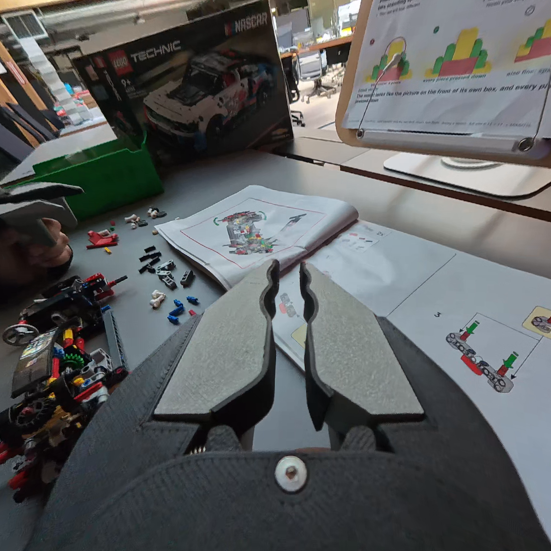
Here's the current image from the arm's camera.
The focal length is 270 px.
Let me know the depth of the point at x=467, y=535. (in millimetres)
about 39 millimetres
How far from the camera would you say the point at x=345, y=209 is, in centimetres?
about 33.4 centimetres
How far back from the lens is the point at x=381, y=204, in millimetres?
about 358 millimetres
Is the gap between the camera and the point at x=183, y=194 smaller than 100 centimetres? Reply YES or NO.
YES
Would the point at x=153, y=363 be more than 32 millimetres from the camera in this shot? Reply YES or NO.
YES
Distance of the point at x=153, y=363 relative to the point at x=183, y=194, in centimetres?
about 56.3 centimetres
